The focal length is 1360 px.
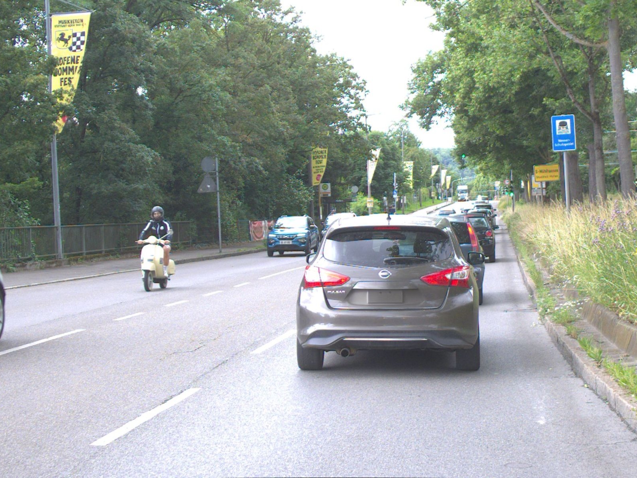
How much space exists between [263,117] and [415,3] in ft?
104

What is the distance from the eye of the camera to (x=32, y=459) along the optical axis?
8.54 meters

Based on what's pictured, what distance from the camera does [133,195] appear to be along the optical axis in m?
52.5

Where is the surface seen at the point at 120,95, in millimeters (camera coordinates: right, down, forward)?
(-6781, -4869, 46750)

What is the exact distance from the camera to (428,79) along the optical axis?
62866mm

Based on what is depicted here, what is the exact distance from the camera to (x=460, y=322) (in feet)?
40.6

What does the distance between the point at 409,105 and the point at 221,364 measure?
4971cm

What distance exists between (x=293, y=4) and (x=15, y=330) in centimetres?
6531

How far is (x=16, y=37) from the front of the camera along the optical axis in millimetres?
40197

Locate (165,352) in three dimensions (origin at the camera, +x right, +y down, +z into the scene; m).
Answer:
(-1.68, 1.24, 14.99)

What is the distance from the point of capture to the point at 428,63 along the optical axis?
63166mm

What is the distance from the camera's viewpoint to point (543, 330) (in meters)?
17.6

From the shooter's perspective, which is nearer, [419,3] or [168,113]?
[419,3]

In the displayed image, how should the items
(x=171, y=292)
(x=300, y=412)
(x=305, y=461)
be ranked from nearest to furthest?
(x=305, y=461) → (x=300, y=412) → (x=171, y=292)

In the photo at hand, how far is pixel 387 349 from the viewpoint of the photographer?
41.1ft

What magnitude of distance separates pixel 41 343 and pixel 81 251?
87.7 ft

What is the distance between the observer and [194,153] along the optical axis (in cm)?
6015

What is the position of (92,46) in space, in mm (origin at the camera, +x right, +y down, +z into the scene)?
(-6791, -5752, 40949)

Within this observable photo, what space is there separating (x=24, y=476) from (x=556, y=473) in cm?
316

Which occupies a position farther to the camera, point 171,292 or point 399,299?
point 171,292

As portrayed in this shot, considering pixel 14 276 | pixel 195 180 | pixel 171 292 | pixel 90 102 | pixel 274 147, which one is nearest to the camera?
pixel 14 276

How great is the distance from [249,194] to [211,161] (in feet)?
63.0

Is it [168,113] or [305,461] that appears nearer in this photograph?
[305,461]
